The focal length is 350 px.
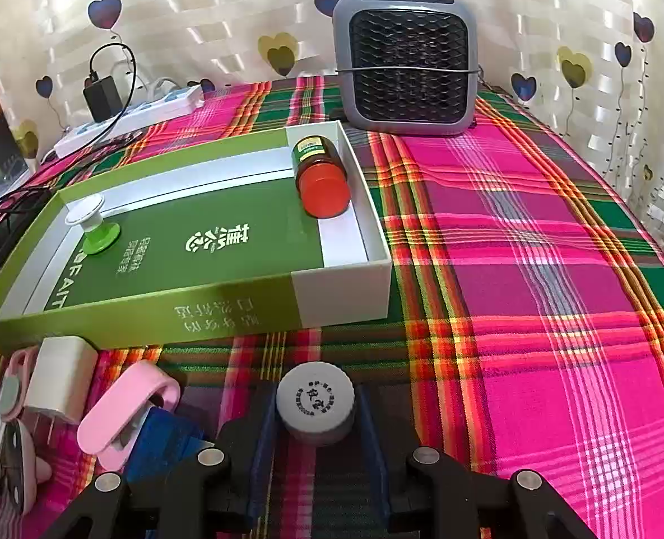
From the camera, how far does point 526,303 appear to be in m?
0.150

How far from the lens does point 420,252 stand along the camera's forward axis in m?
0.178

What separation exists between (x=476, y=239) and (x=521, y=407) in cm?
9.9

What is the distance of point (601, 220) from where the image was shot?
197 millimetres

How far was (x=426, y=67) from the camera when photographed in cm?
23.4

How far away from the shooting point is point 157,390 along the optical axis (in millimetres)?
115

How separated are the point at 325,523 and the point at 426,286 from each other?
0.113 m

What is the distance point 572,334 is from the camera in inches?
5.33

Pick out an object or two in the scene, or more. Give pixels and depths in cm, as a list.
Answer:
- plaid-covered desk (569, 265): 16.6 cm
- green-and-white knob (92, 223): 19.2 cm
- red-capped bottle (322, 175): 18.4 cm
- grey-capped bottle (315, 402): 10.8 cm

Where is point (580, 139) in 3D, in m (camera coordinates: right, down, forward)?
(0.467, -0.258, 0.492)

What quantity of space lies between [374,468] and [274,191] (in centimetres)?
19.0

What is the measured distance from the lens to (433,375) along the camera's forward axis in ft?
0.423

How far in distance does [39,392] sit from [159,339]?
0.069 meters

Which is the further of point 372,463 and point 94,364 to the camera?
point 94,364

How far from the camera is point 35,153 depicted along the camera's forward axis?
0.409 meters

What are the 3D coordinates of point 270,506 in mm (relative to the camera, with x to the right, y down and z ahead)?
(-20, 81, 97)

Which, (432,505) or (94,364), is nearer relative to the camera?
(432,505)
